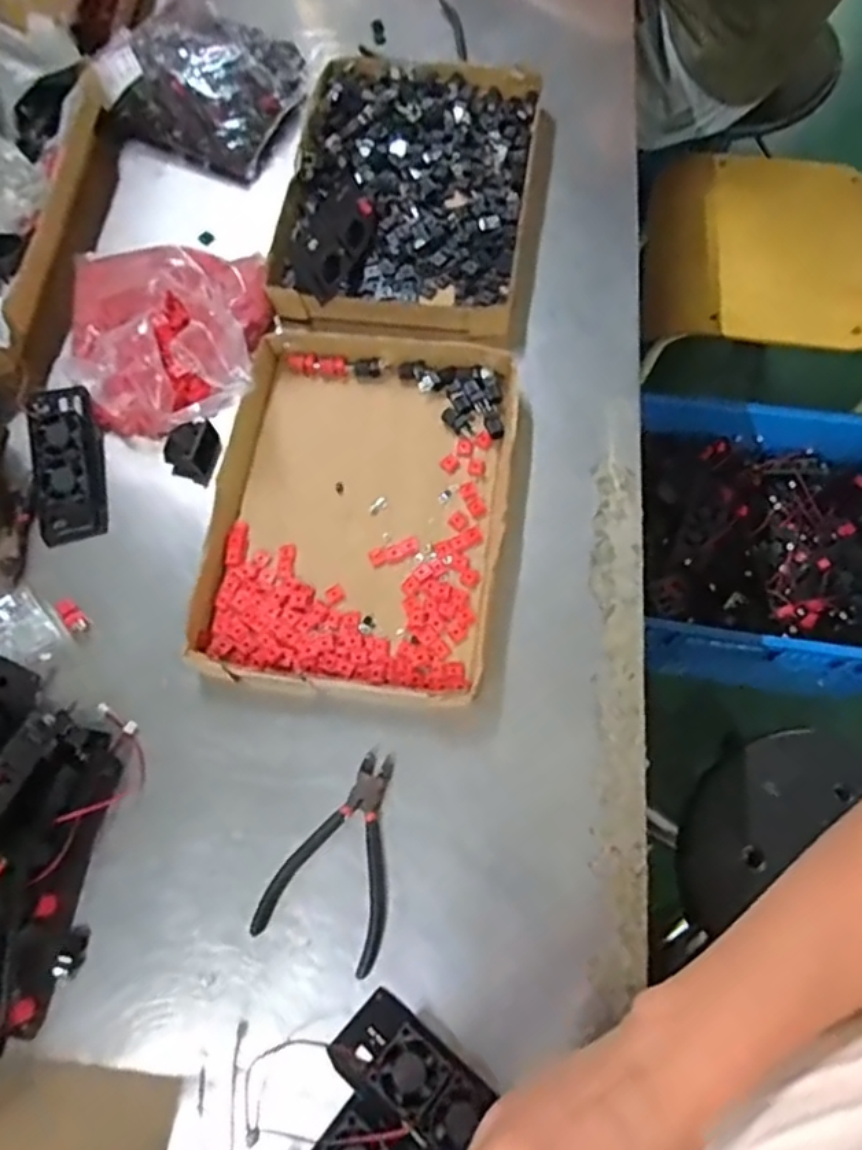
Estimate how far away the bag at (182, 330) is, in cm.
70.6
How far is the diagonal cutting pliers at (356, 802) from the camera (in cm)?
56.2
